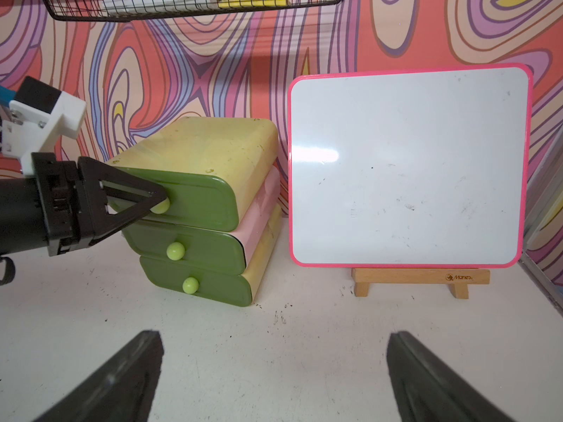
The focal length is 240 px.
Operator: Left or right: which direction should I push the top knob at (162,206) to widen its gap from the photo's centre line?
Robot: left
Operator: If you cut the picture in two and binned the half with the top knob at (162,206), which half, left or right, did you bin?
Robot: left
